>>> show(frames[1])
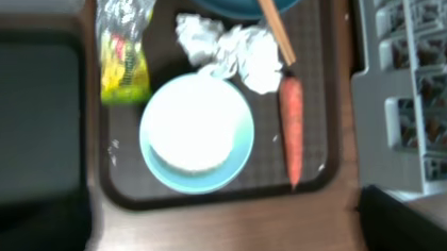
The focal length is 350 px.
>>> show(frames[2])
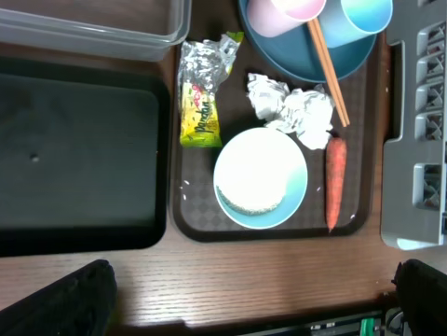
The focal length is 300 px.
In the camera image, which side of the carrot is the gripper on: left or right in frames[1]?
left

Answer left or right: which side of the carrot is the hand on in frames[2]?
left

